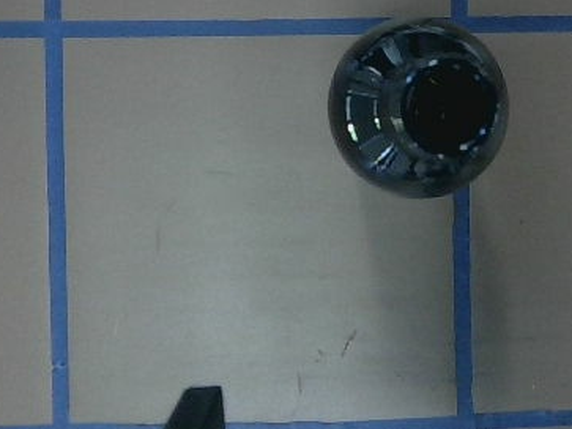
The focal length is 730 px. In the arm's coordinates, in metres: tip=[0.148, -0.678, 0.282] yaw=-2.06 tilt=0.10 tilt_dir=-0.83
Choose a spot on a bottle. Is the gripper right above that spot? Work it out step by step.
Bottle: pixel (418, 93)
Going straight down, the gripper lands at: (391, 230)
Error right in the image: about -0.002 m
Error up in the image: about 0.069 m
Image right, in the arm's axes = (cos(yaw), sin(yaw)) = (cos(-2.06), sin(-2.06)) = (-0.470, -0.883)
Image up, in the arm's axes = (-sin(yaw), cos(yaw)) = (0.883, -0.470)
Move = error right * image right + error up * image up = -0.002 * (-0.470, -0.883) + 0.069 * (0.883, -0.470) = (0.062, -0.031) m
Target = tip + move = (0.148, -0.678) + (0.062, -0.031) = (0.210, -0.709) m
Length of the move = sqrt(0.062^2 + (-0.031)^2) = 0.069 m
Lined up (within 0.02 m)? 0.069 >= 0.02, so no
